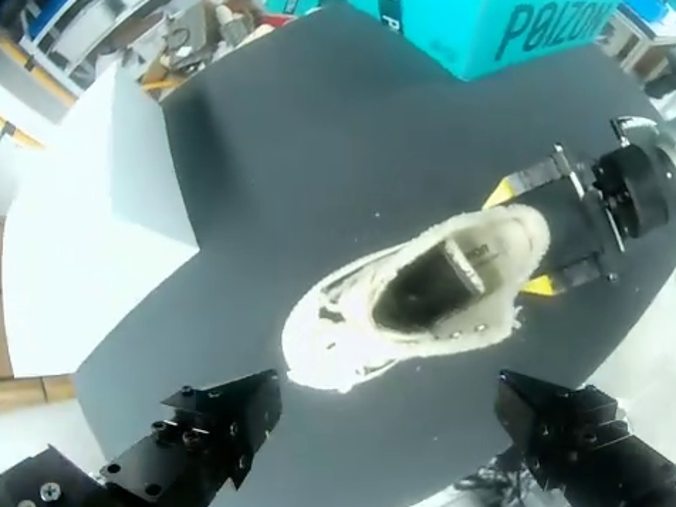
Query: The spot at (537, 208) is less than 20 centimetres from camera, true? Write 1 for yes and 0 for no.
Result: 0
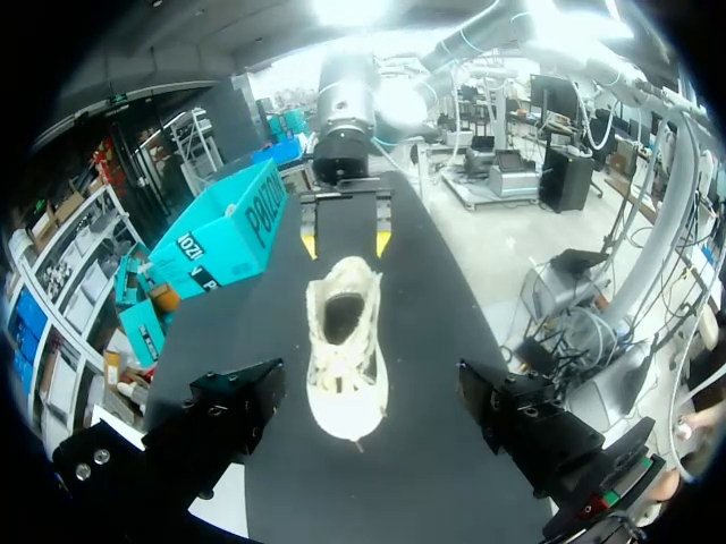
Query: The spot at (353, 229) is less than 40 centimetres from camera, true? Write 1 for yes and 0 for no.
Result: 0
